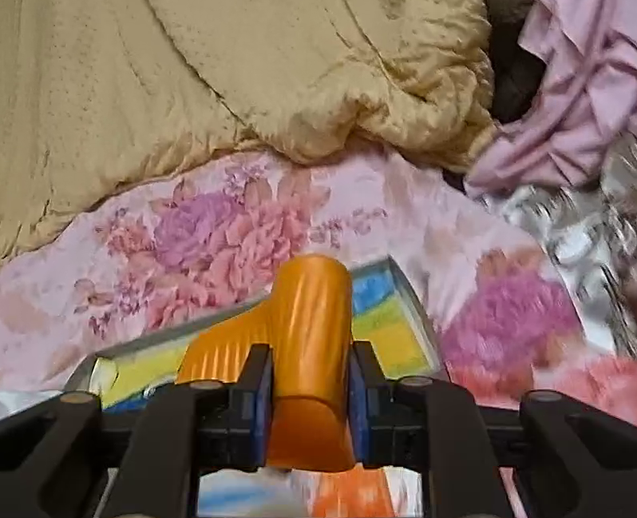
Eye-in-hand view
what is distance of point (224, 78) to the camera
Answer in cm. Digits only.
92.9
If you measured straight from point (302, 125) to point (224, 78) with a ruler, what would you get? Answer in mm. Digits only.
229
